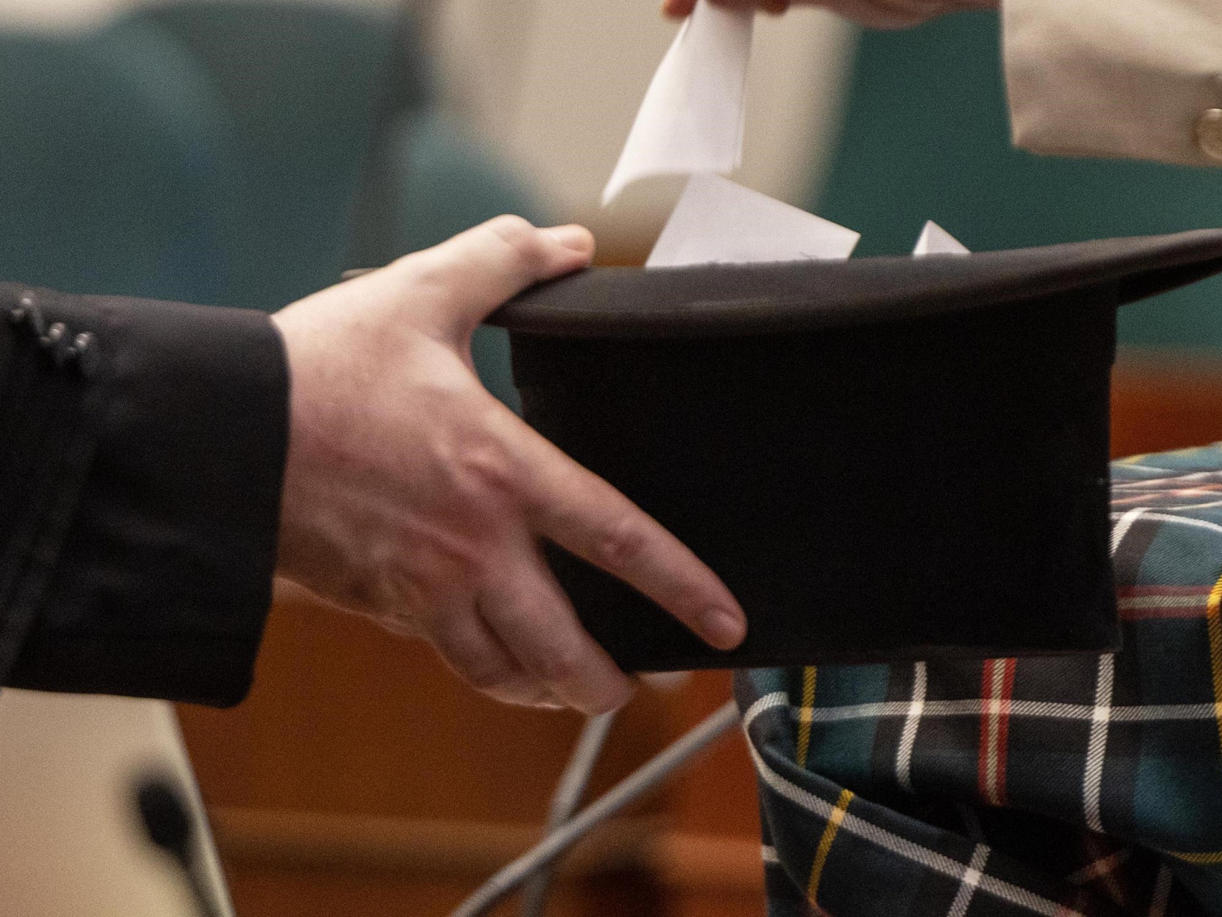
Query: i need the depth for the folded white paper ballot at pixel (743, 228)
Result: 98 cm
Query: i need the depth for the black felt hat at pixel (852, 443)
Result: 92 cm
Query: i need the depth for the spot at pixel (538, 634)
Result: 99 cm
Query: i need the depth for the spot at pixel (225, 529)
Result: 97 cm
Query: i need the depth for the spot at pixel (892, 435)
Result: 92 cm
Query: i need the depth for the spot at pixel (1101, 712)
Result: 89 cm
